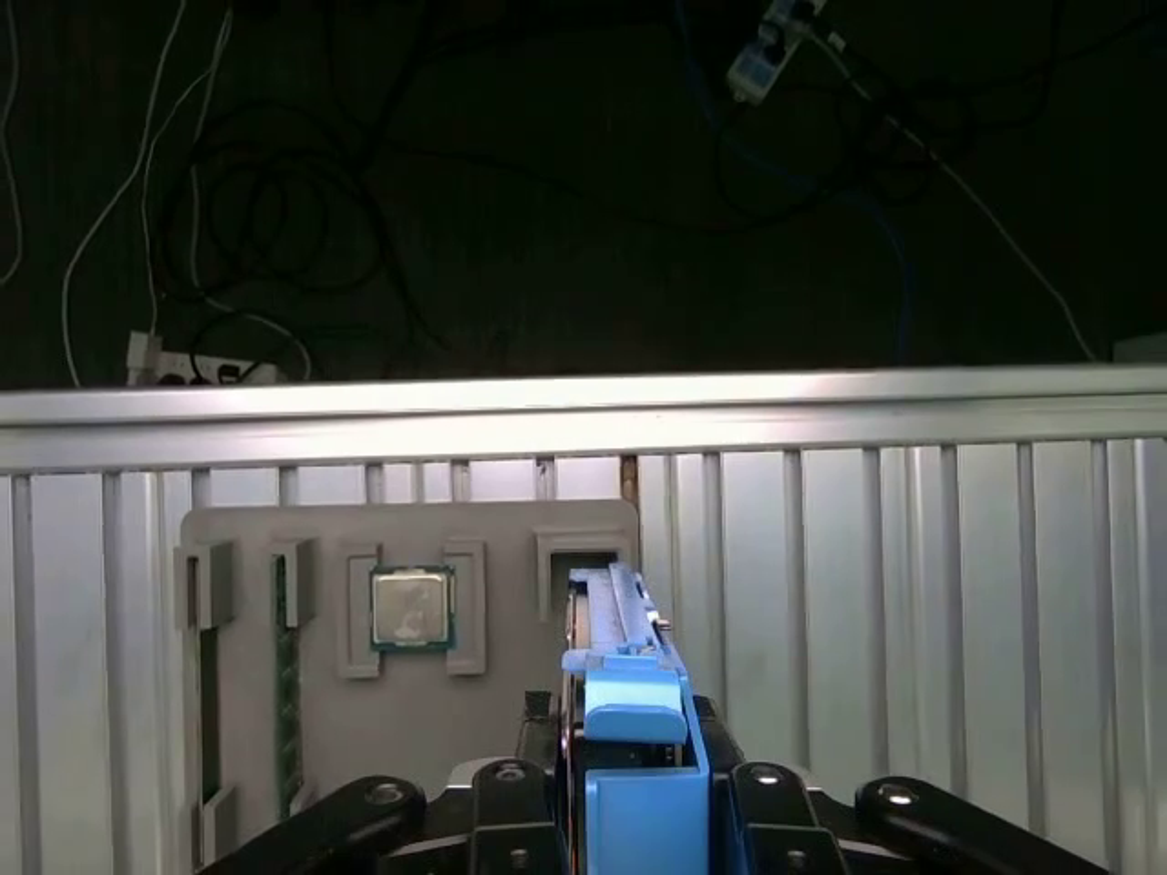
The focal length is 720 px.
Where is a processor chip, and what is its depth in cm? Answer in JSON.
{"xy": [411, 597], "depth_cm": 31.7}
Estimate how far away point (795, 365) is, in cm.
120.5
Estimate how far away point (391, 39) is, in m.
1.160
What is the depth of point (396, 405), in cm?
33.8
